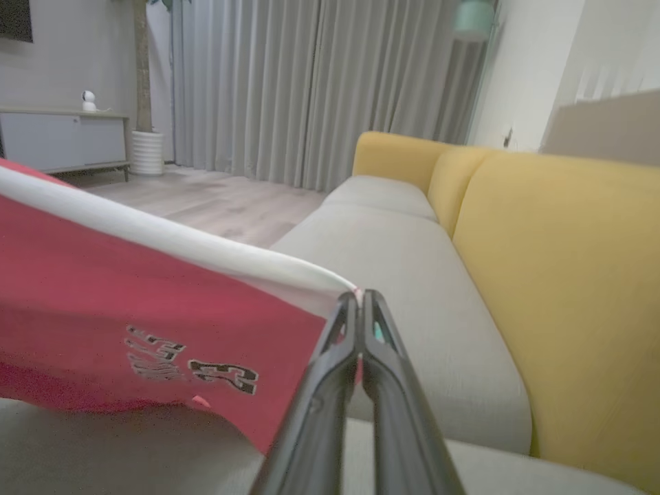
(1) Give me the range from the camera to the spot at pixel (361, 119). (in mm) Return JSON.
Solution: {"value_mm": 3474}
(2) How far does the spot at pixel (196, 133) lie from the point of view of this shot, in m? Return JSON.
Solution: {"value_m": 3.793}
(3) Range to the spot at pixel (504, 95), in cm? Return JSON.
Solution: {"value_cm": 221.8}
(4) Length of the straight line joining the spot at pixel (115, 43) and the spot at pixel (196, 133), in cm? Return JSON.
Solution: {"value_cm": 103.3}
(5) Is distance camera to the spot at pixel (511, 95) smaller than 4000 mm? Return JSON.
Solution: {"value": true}
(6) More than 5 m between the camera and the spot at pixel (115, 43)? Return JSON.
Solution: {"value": false}
